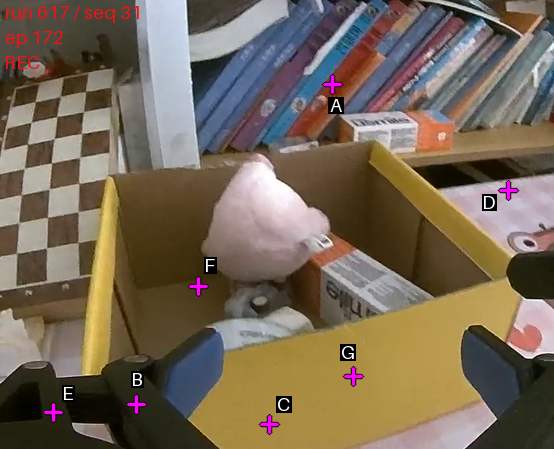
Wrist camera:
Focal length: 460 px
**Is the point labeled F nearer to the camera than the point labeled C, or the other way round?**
the point labeled C

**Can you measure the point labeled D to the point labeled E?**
approx. 0.61 m

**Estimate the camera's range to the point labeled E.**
approx. 0.07 m

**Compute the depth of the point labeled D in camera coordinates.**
approx. 0.56 m

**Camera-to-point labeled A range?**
approx. 0.56 m

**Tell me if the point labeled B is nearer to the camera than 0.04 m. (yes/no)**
no

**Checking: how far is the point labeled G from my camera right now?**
approx. 0.23 m

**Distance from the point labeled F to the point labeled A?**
approx. 0.31 m

